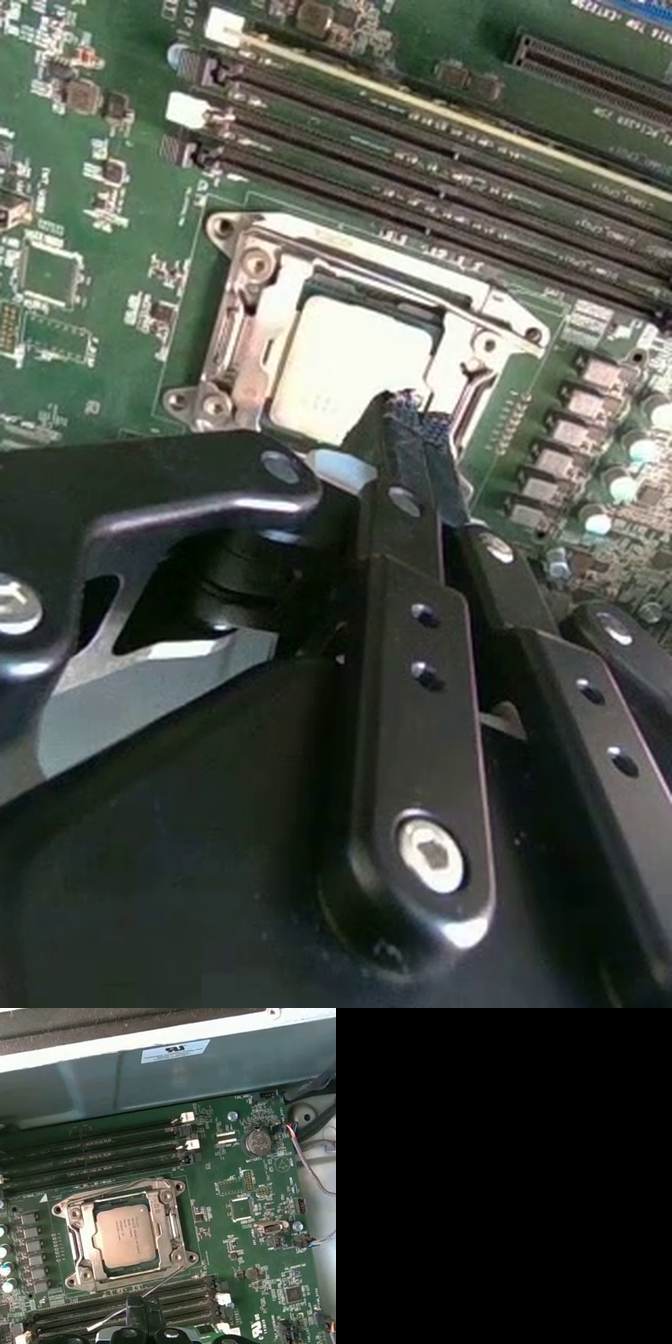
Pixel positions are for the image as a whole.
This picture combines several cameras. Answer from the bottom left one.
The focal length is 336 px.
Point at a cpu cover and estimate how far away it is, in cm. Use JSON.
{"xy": [74, 1242], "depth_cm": 24.7}
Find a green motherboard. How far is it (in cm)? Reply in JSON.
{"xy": [250, 1251], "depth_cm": 25.9}
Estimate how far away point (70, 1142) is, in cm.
25.2
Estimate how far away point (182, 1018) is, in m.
0.109
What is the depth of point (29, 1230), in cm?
24.4
